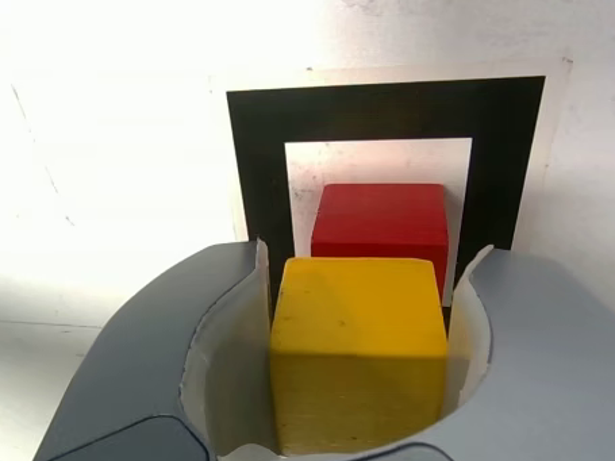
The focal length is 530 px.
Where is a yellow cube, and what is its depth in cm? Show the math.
Location: (358, 342)
Edge pixels: (271, 356), (445, 356)
Size in pixels = 445 - 271 = 174 px
True size ≈ 3.6 cm
Depth = focal length * true size / size in pixels = 530 * 3.6 / 174 = 11.0 cm
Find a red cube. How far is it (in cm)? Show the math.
Location: (392, 221)
Edge pixels: (318, 210), (448, 242)
Size in pixels = sqrt((448 - 318)^2 + (242 - 210)^2) = 134 px
True size ≈ 4.3 cm
Depth = focal length * true size / size in pixels = 530 * 4.3 / 134 = 17.0 cm
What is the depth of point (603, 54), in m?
0.147
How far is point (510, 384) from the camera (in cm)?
6.9
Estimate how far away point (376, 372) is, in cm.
11.1
